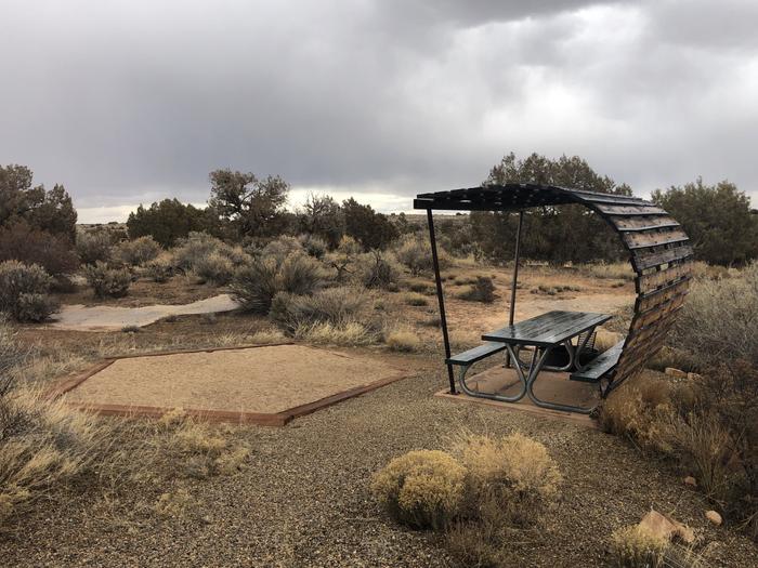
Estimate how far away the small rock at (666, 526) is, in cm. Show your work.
Edge pixels: (642, 518), (692, 542)
Physical size ≈ 30.3 cm
Size in pixels = √((692 - 642)² + (542 - 518)²) = 55 px
Focal length ≈ 580 px
Depth = focal length × physical size / size in pixels = 580 × 30.3 / 55 = 319.5 cm
